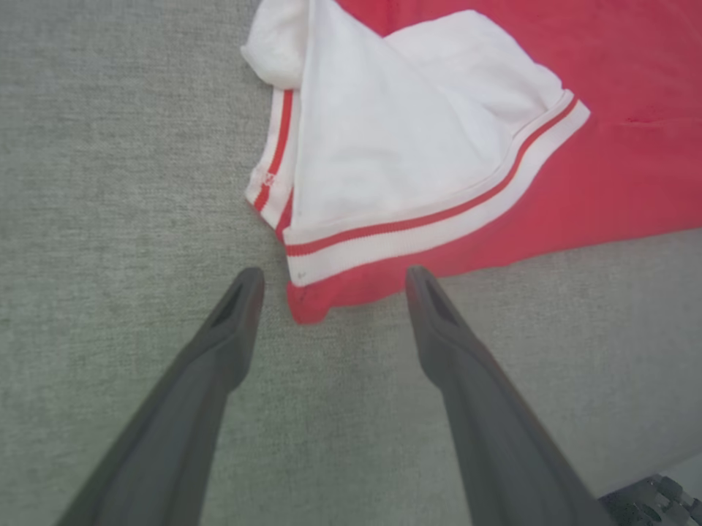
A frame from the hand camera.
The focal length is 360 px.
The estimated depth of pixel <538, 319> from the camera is 164 millimeters.
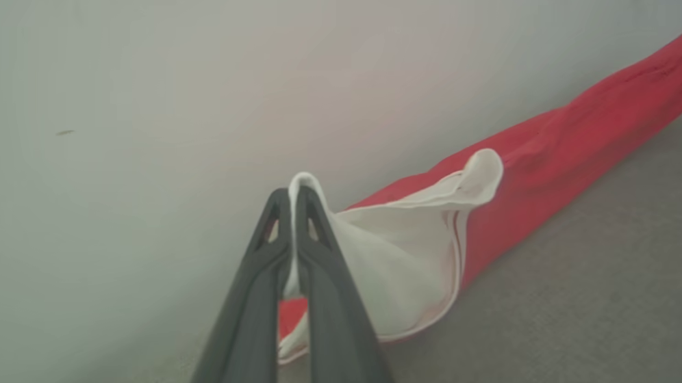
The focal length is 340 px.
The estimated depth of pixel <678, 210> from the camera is 259 millimeters.
